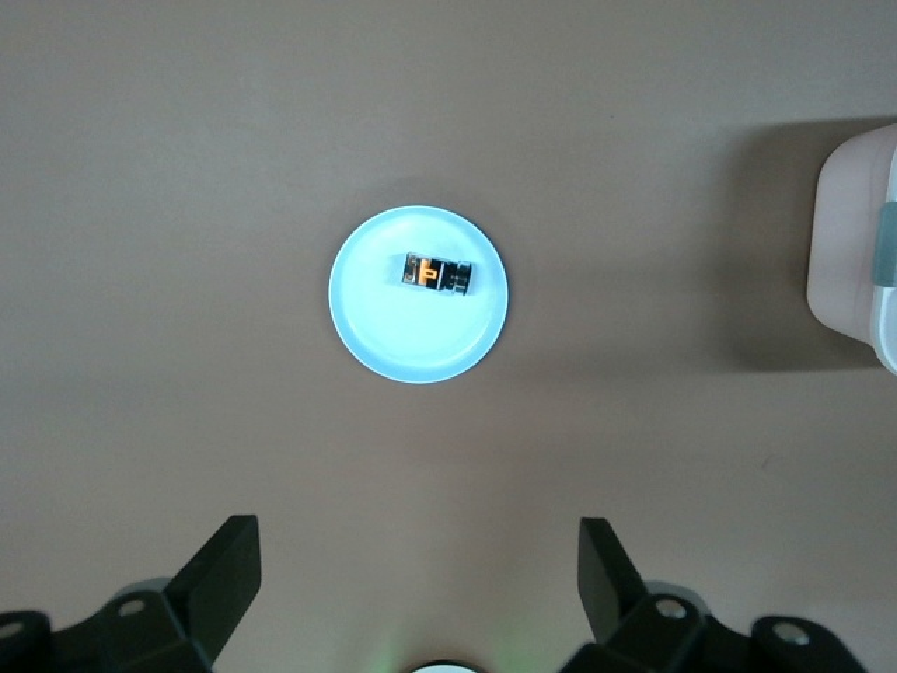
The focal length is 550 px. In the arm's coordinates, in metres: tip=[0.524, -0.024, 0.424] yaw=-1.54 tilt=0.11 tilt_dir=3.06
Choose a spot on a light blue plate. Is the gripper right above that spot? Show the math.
Light blue plate: pixel (415, 335)
Going straight down, the gripper lands at: (447, 324)
Error right in the picture ≈ -0.034 m
Error up in the picture ≈ -0.012 m
Picture right, in the arm's axes = (cos(yaw), sin(yaw)) = (cos(-1.54), sin(-1.54)) = (0.031, -1.000)
Picture up, in the arm's axes = (-sin(yaw), cos(yaw)) = (1.000, 0.031)
Move = error right · picture right + error up · picture up = -0.034 · (0.031, -1.000) + (-0.012) · (1.000, 0.031) = (-0.013, 0.034) m
New position = tip + move = (0.524, -0.024) + (-0.013, 0.034) = (0.511, 0.010) m
Length of the move = √((-0.013)² + 0.034²) = 0.036 m
Lined up (within 0.02 m)? 0.036 ≥ 0.02, so no
